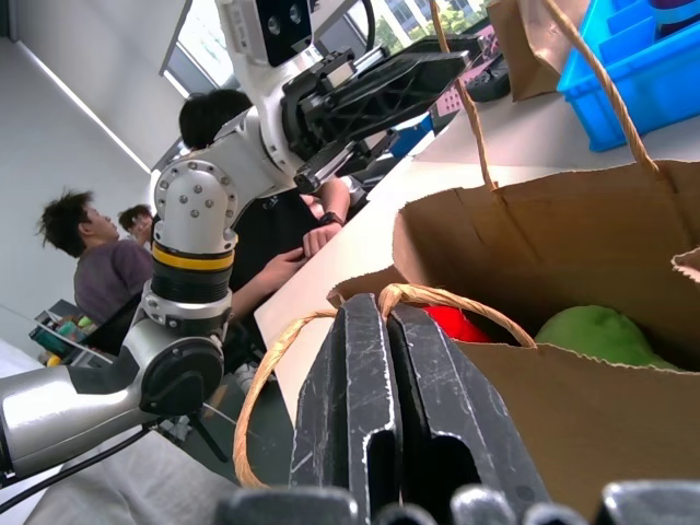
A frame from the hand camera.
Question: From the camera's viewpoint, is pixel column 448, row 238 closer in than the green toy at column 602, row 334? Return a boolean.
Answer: False

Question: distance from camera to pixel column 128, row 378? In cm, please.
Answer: 32.2 centimetres.

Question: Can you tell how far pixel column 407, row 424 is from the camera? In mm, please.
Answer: 62 millimetres.

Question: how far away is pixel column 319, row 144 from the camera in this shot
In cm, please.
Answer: 24.3 centimetres.

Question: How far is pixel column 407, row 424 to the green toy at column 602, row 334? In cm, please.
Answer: 20.6 centimetres.

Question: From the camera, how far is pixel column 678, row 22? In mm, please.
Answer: 416 millimetres.

